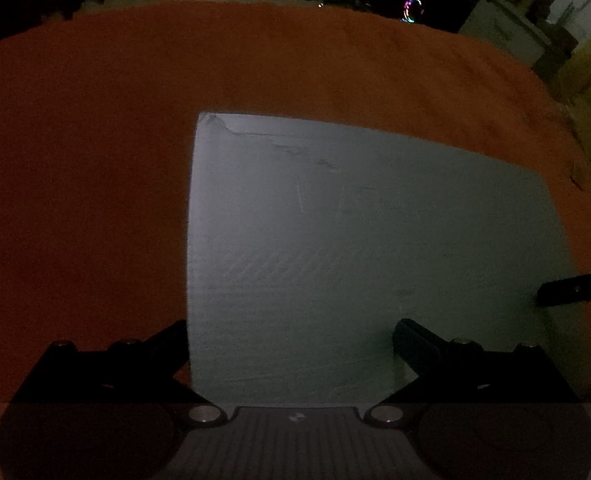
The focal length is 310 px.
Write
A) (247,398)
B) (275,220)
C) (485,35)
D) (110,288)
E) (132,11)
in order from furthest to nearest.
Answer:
1. (485,35)
2. (132,11)
3. (110,288)
4. (275,220)
5. (247,398)

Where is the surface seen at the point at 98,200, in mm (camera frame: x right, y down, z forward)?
(-152, -32, 206)

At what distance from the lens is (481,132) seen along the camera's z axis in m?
0.363

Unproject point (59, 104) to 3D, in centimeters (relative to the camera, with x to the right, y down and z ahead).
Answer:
(-25.0, -14.8, 23.9)

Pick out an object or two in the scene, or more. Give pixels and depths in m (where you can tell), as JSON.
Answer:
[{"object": "coloured ring light", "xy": [412, 8]}, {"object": "flat pale grey board", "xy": [361, 231]}, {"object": "orange cloth", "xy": [91, 148], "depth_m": 0.224}]

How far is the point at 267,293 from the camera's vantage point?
132 millimetres

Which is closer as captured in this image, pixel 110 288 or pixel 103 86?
pixel 110 288

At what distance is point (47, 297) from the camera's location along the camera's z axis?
6.52 inches

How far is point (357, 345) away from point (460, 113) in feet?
1.273

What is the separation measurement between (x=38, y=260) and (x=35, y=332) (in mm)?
54

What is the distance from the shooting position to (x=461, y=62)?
1.537 feet

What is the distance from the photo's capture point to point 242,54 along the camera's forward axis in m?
0.322

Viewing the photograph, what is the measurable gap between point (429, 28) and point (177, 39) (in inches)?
20.58

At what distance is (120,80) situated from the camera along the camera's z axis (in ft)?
0.881

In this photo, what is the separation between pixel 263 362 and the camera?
122 mm

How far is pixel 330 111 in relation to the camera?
0.989 ft

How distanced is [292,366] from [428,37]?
0.642m

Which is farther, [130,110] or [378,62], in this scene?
[378,62]
